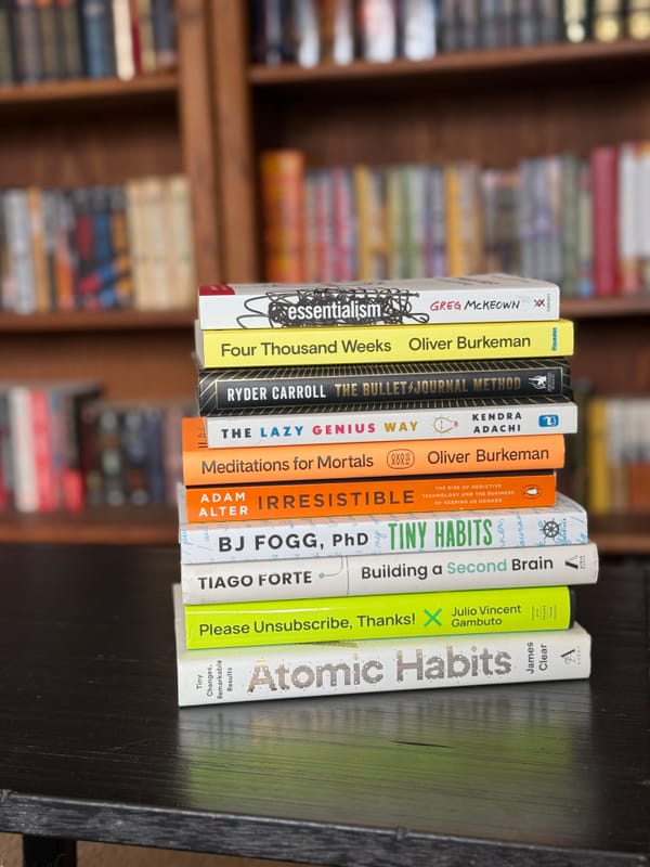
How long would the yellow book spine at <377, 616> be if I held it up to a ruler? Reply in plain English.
The real-world length of the yellow book spine at <377, 616> comes to approximately 9.3 inches.

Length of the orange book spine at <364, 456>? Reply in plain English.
A ruler laid along the orange book spine at <364, 456> would read about 9.1 inches.

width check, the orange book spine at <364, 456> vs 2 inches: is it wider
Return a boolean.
False

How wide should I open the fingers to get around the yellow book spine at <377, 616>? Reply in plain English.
The yellow book spine at <377, 616> has a width of 0.9 inches.

